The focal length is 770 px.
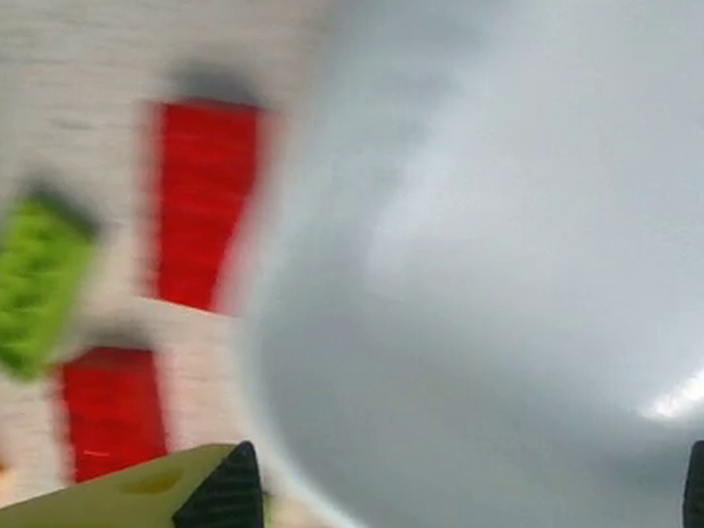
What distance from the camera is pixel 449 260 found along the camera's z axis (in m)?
0.23

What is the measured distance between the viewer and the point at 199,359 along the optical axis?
28.1cm

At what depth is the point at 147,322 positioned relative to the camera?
0.935 ft

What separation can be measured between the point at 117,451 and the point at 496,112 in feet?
0.57

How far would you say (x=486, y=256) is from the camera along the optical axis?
229 millimetres

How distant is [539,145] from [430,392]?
0.09 metres

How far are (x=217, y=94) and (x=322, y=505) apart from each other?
13.0cm

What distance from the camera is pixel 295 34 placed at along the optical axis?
232mm

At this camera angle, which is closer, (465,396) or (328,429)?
(328,429)

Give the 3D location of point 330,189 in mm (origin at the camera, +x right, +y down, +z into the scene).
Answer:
(-6, -23, 239)

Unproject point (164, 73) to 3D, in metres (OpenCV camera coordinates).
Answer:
(-0.060, -0.062, 0.253)

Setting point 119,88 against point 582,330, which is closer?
point 582,330

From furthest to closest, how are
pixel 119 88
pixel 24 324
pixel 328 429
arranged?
pixel 24 324
pixel 119 88
pixel 328 429

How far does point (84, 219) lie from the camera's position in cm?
28.2

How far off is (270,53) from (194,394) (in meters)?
0.12

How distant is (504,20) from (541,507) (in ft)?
0.47

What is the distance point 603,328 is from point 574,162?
0.166ft

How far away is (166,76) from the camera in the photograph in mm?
253

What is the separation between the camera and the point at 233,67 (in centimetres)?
24.3

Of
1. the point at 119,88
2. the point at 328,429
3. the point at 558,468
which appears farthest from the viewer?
the point at 119,88

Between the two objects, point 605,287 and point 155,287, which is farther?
point 155,287

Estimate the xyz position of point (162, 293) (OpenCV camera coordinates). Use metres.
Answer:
(-0.059, 0.009, 0.254)

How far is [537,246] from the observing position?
222 millimetres
